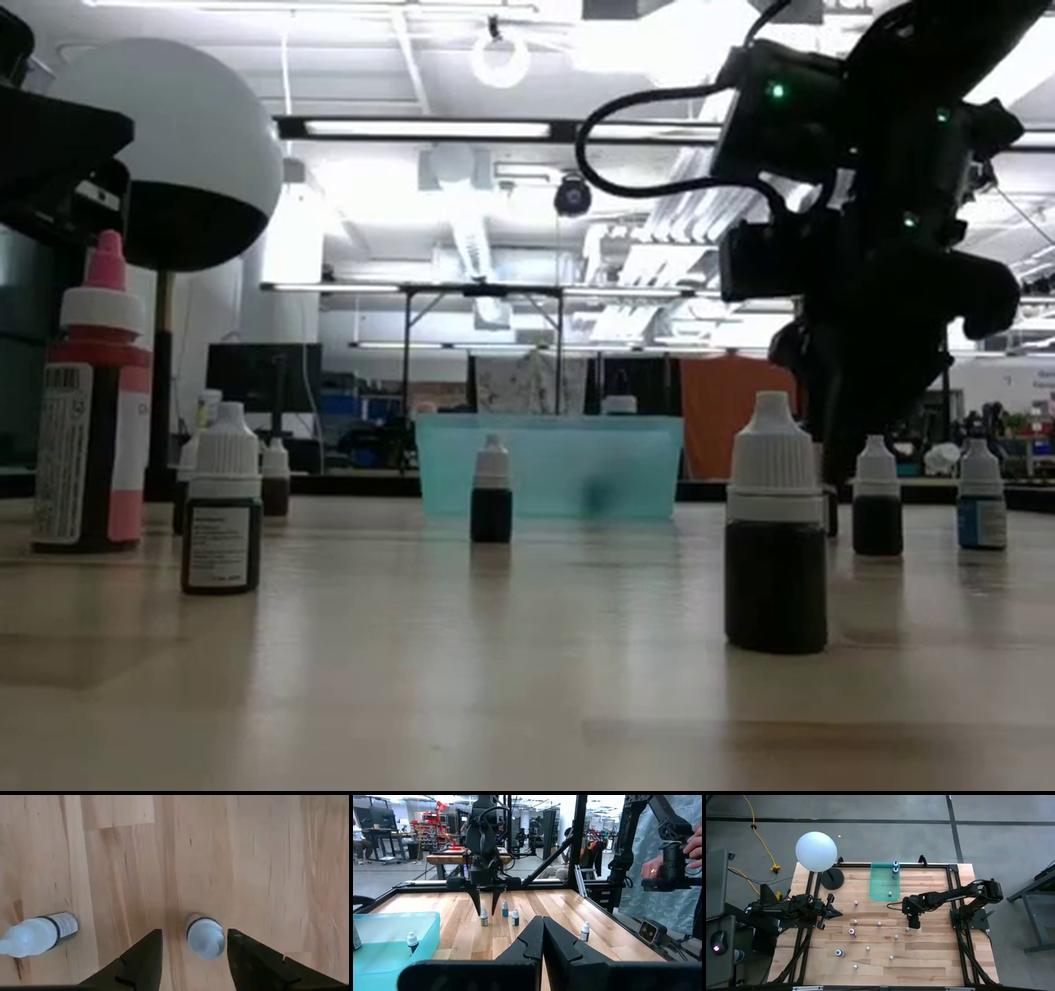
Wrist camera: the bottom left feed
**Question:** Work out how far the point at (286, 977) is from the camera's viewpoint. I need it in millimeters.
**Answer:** Depth: 59 mm.

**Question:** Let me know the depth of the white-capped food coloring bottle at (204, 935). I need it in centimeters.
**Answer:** Around 10.0 cm.

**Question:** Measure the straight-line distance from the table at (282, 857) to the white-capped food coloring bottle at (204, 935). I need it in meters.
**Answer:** I'd say 0.076 m.

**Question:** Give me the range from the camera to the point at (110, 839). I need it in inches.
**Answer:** That's 5.4 in.

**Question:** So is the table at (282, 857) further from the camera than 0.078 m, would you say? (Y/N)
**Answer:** Y

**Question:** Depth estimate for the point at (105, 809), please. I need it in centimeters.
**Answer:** Roughly 13.7 cm.

